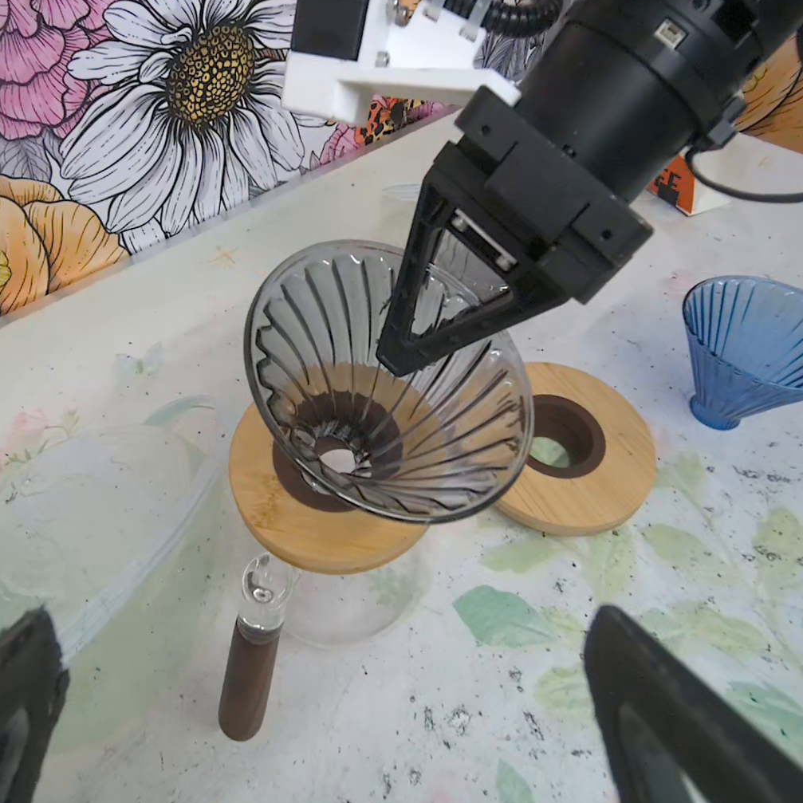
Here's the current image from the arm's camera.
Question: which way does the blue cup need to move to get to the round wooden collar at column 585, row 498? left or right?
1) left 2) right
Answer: 1) left

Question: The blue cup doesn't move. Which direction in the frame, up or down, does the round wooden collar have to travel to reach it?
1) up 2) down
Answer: 1) up

